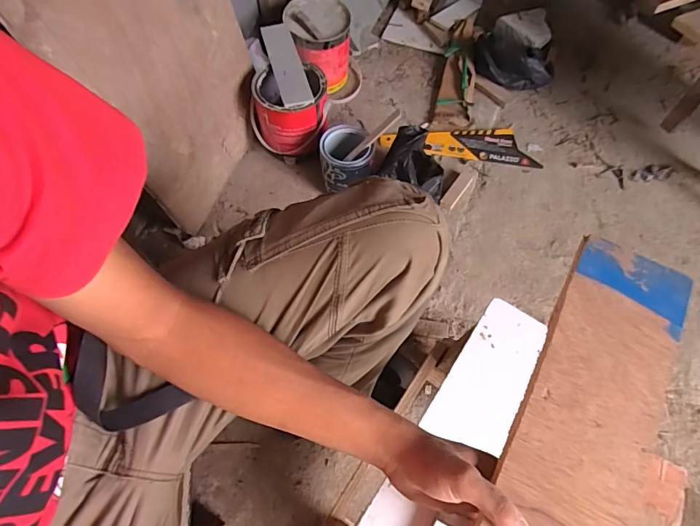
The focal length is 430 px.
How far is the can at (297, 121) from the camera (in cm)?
91.4
